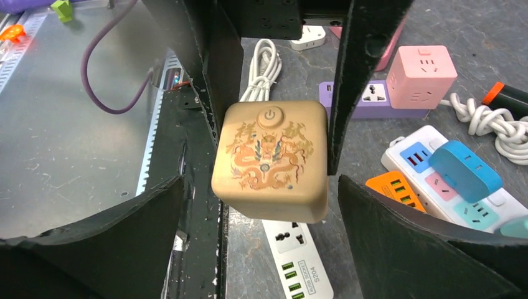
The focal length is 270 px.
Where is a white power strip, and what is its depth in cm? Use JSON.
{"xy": [297, 261], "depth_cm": 29.4}
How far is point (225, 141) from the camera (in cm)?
14.2
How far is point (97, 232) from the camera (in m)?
0.074
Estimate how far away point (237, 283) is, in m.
0.319
